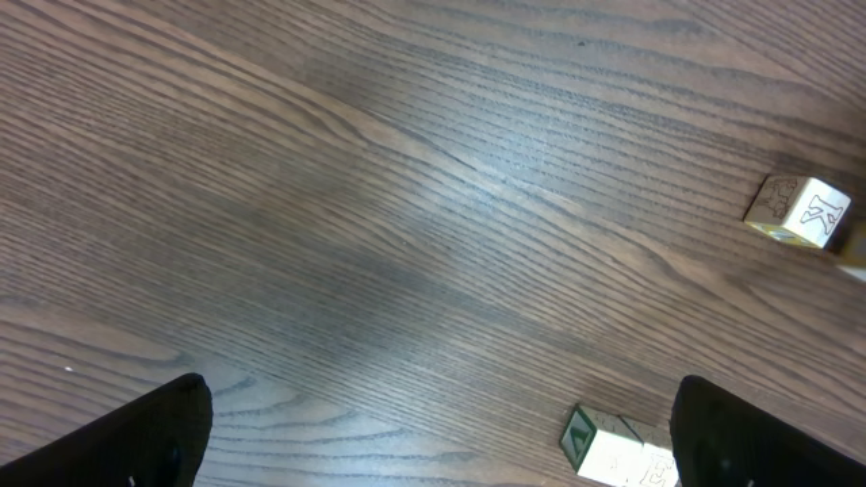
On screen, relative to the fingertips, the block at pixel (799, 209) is higher.
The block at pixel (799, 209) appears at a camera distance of 23.6 cm.
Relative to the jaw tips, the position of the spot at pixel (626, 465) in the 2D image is lower.
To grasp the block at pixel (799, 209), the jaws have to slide right.
